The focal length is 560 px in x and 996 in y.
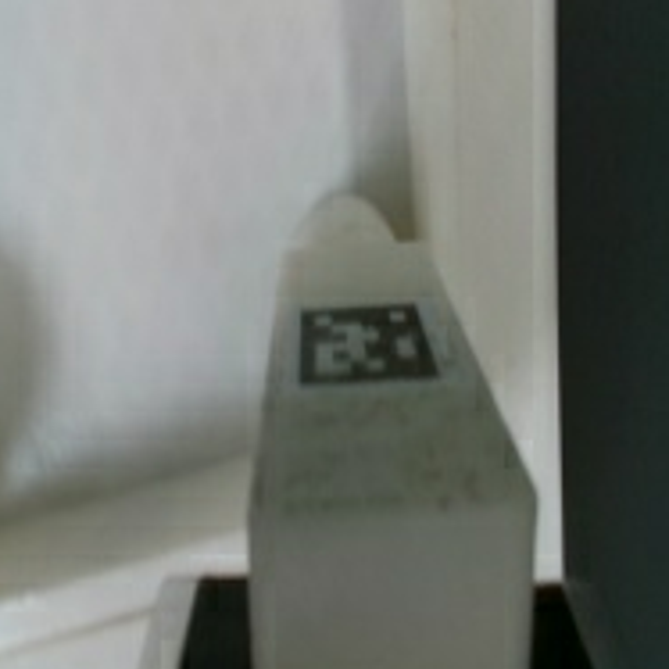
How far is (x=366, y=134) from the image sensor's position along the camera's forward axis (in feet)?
0.47

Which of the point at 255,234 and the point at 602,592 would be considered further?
the point at 602,592

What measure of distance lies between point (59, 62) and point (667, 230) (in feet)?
0.53

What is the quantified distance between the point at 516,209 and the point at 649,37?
0.193ft

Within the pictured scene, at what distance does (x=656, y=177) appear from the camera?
15.1 centimetres

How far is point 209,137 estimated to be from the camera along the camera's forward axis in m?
0.14

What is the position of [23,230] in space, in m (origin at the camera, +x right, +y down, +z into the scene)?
(-0.079, -0.015, 0.145)

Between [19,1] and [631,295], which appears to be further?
[631,295]

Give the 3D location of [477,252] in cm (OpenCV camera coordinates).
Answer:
(3.1, -1.0, 12.2)

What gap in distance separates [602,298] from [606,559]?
0.05 m

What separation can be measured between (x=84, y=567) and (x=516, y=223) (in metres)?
0.11

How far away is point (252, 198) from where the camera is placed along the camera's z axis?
5.74 inches

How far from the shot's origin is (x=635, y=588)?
0.17 m

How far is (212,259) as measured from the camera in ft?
0.48

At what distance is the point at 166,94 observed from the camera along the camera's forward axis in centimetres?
14.1

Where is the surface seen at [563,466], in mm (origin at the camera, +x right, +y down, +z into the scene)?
(66, 21, 163)

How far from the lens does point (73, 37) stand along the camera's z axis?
138 millimetres

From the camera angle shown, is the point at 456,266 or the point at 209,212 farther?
the point at 209,212

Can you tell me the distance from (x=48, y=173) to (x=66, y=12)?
2.3cm

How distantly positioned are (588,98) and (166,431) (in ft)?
0.40

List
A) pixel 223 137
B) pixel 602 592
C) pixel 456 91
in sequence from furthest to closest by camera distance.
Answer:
pixel 602 592, pixel 223 137, pixel 456 91

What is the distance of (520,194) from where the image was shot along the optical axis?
11.7 cm

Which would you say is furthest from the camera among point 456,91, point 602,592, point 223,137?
point 602,592
